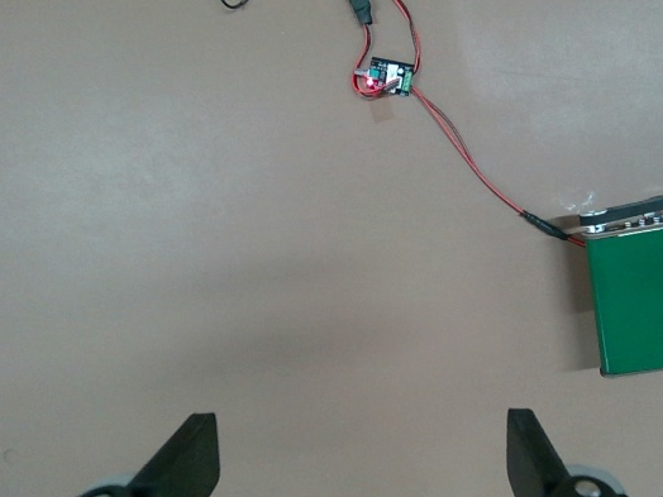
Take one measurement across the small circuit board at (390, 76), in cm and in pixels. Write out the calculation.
Actual size ≈ 5.1 cm
Endpoints: (367, 72), (412, 81)
Size in pixels = sqrt((412 - 367)^2 + (81 - 72)^2) = 46 px
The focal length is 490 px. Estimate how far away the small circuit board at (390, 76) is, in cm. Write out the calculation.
Distance = focal length * actual size / size in pixels = 490 * 5.1 / 46 = 54.3 cm
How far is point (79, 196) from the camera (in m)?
0.602
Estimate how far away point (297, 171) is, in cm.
57.9
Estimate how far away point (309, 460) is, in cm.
63.7
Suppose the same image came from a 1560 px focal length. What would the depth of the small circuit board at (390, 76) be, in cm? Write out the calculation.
Distance = focal length * actual size / size in pixels = 1560 * 5.1 / 46 = 173.0 cm
